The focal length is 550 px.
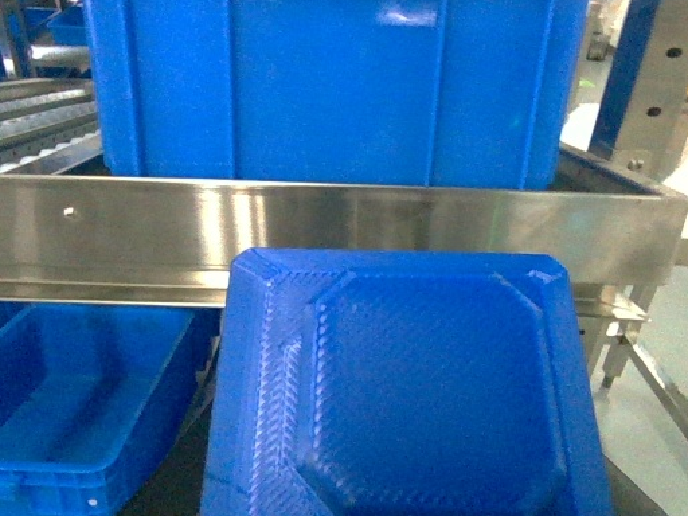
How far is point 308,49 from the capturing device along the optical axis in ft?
1.130

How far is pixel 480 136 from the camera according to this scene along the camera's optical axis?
0.368 metres

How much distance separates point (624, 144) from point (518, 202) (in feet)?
0.648

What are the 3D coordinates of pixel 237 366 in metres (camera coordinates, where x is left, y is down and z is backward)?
(0.013, 0.013, -0.064)

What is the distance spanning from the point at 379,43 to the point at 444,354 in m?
0.316

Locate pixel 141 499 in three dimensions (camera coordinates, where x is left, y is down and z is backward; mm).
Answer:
(25, 30, -66)

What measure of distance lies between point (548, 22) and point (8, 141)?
0.698 m

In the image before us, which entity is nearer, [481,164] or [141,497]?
[141,497]

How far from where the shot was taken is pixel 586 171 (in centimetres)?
49.5

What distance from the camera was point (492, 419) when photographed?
6.2 centimetres

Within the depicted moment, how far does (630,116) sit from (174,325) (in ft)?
2.705

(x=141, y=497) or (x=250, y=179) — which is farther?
(x=250, y=179)

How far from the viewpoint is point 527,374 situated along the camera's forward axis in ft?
0.207

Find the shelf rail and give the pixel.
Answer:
[282,229]

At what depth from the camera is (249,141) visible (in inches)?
14.57

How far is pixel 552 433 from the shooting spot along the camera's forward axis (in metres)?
0.062

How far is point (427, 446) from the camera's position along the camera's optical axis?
0.199ft

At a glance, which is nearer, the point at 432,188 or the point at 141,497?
the point at 141,497
